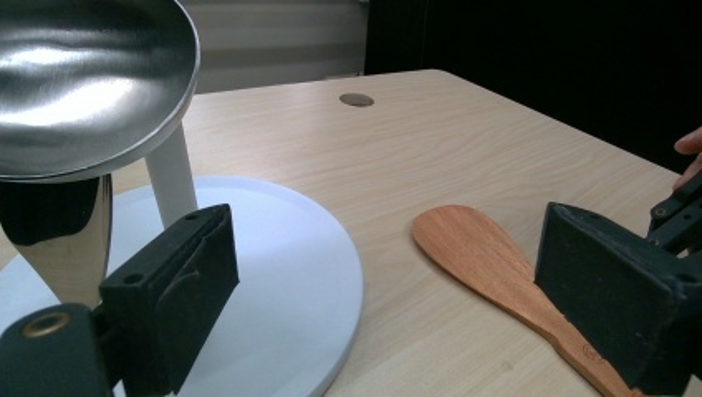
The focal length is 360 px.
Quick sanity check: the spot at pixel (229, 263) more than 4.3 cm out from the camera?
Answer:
Yes.
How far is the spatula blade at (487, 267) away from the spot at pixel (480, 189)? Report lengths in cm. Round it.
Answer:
11 cm.
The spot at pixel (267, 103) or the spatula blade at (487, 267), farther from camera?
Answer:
The spot at pixel (267, 103).
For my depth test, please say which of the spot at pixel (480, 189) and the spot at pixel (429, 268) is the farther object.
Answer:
The spot at pixel (480, 189).
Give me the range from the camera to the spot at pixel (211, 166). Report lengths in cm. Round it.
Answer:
33 cm.
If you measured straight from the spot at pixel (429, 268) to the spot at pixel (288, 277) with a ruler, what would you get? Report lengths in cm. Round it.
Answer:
10 cm.
